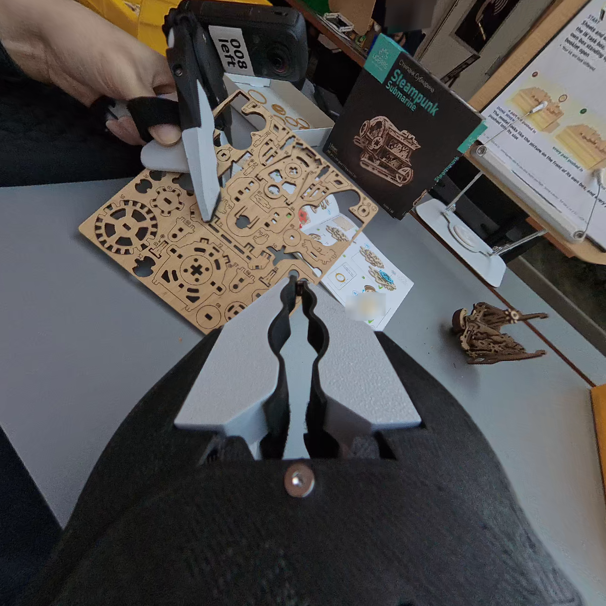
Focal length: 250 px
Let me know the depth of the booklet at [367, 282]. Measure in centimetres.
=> roughly 32.4 cm
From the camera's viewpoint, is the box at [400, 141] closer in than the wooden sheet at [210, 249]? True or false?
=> false
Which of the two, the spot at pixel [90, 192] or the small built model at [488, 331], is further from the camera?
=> the small built model at [488, 331]
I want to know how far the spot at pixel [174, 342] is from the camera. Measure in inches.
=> roughly 7.3 in
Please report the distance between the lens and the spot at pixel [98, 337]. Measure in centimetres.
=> roughly 16.7 cm
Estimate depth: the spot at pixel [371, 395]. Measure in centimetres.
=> roughly 7.1 cm
